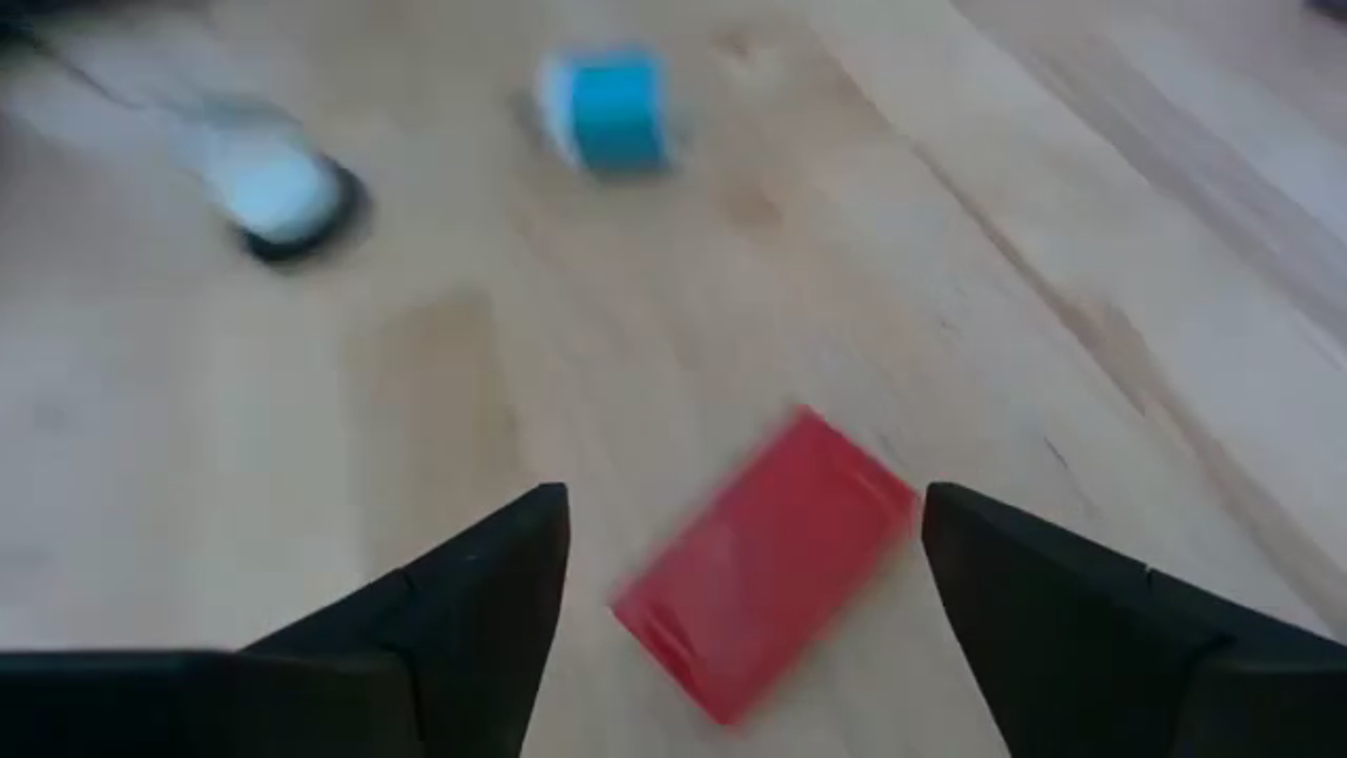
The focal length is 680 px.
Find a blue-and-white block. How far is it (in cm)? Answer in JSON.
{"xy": [607, 110], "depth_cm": 20.3}
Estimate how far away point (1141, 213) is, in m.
0.179
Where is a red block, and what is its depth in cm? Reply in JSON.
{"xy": [762, 559], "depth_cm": 13.8}
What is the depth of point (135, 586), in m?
0.182
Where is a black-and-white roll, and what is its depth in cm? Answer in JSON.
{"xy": [278, 198], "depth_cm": 22.1}
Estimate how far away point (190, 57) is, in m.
0.317
